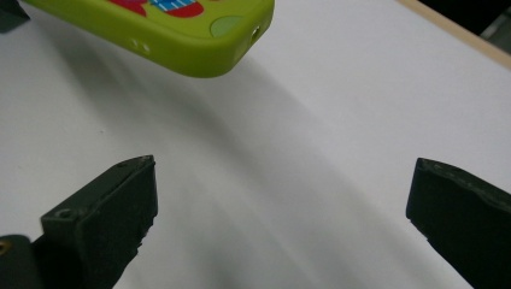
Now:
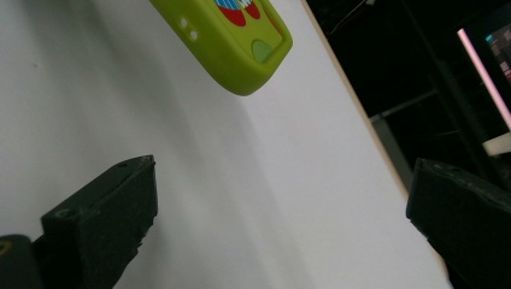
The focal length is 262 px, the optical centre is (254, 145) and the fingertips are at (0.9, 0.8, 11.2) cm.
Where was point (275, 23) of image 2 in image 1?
out of view
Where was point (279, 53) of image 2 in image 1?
[251, 16]
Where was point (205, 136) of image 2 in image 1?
[246, 131]
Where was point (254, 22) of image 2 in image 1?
[217, 4]
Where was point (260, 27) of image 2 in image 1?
[226, 4]
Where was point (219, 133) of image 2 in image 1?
[261, 123]
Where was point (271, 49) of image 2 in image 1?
[241, 17]
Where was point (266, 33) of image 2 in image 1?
[235, 6]
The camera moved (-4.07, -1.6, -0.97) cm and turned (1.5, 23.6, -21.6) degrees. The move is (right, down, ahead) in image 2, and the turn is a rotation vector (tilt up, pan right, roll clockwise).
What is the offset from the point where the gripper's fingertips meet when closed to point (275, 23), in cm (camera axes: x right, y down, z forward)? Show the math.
Match in image 1: out of view, so can't triangulate
Estimated depth: about 13.5 cm
Right of the camera = (x - centre x) * depth / focal length = (275 - 254) * 13.5 / 262 = 1.1 cm
Down from the camera = (y - centre y) * depth / focal length = (23 - 145) * 13.5 / 262 = -6.3 cm
Offset = (right, down, depth) - fingertips = (1.1, -6.3, 13.5) - (0.9, 0.8, 11.2) = (0.2, -7.1, 2.3) cm
If I closed now, would that point be between the fingertips? no
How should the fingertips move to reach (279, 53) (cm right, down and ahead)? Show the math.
Match in image 1: (251, 16)
Lens distortion: small
Corrected for the turn = (251, 16) rotated by (-1.5, -23.6, 21.6) degrees = (191, 5)
Disparity in x = 191 - 279 = -88 px
Pixels from centre = 191 - 254 = -63 px
Depth = (focal length * move right - pixels from centre * move ahead) / disparity = (262 * (-4.07) - (-63) * (-0.97)) / (-88) = (-1066.34 - 61.11) / (-88) = -1127.45 / (-88) = 12.8 cm
Right of the camera = (x - centre x) * depth / focal length = (279 - 254) * 12.8 / 262 = 1.2 cm
Down from the camera = (y - centre y) * depth / focal length = (53 - 145) * 12.8 / 262 = -4.5 cm
Offset = (right, down, depth) - fingertips = (1.2, -4.5, 12.8) - (0.9, 0.8, 11.2) = (0.3, -5.3, 1.6) cm
If I closed now, would that point be between the fingertips? no
